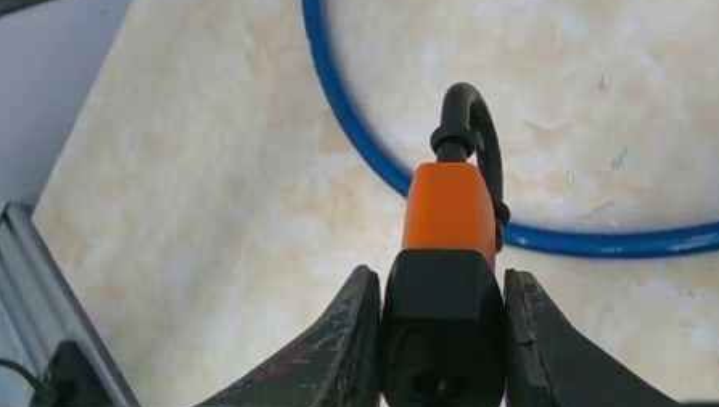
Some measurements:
Farther one, pixel (139, 298) or pixel (394, 69)? Return JSON.
Answer: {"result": "pixel (139, 298)"}
Between pixel (491, 250) and pixel (705, 283), which is further from where the shot was taken? Return JSON.
Answer: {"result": "pixel (705, 283)"}
Give the 3D distance separating pixel (394, 69) and pixel (357, 139). Report lengths in millimeters. Return JSON.
Answer: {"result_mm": 47}
In this picture, how far from the camera is pixel (357, 139) (millimeters)? Return JSON.
Answer: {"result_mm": 407}
Which sits further from the lens, pixel (542, 57) or pixel (349, 69)? Return JSON.
Answer: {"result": "pixel (349, 69)"}
